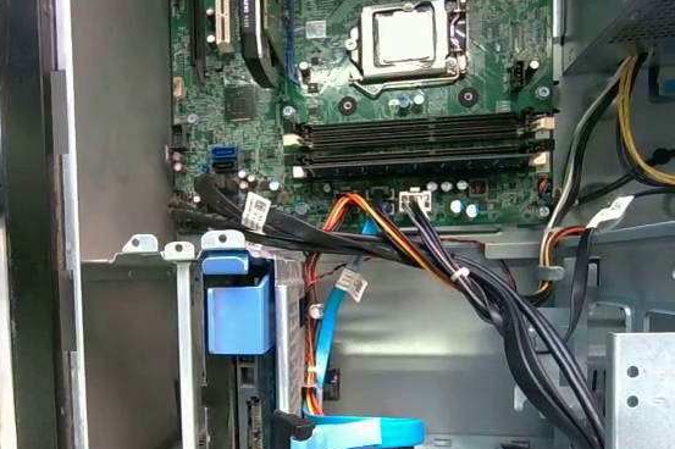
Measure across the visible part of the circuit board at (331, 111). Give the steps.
Physical size ≈ 24.3 cm
Endpoints: (173, 111), (552, 111)
Size in the image = 552 - 173 = 379 px
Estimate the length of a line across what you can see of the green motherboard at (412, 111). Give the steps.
Physical size ≈ 24.3 cm
Endpoints: (173, 111), (552, 111)
Size in the image = 552 - 173 = 379 px
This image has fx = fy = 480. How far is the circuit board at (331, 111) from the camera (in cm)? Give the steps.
Distance = focal length * physical size / size in the image = 480 * 24.3 / 379 = 30.8 cm
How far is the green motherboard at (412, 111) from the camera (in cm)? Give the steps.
Distance = focal length * physical size / size in the image = 480 * 24.3 / 379 = 30.8 cm
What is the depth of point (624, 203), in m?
0.220
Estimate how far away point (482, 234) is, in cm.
31.2
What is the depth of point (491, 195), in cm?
30.0
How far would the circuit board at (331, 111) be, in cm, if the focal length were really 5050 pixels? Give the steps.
Distance = focal length * physical size / size in the image = 5050 * 24.3 / 379 = 323.8 cm
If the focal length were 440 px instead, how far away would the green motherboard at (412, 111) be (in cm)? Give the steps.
Distance = focal length * physical size / size in the image = 440 * 24.3 / 379 = 28.2 cm
